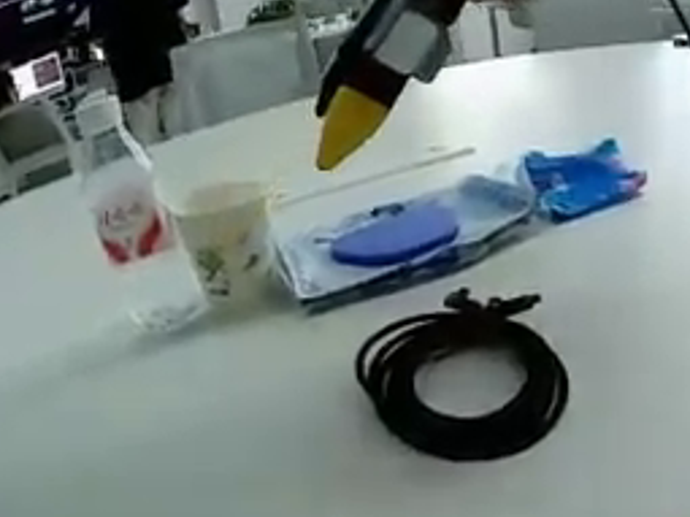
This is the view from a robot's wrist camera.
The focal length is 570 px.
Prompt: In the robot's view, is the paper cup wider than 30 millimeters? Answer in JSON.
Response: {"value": true}

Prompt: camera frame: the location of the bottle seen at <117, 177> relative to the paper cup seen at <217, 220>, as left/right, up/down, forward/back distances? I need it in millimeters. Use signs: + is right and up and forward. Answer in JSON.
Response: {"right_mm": -66, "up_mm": 28, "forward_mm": -23}

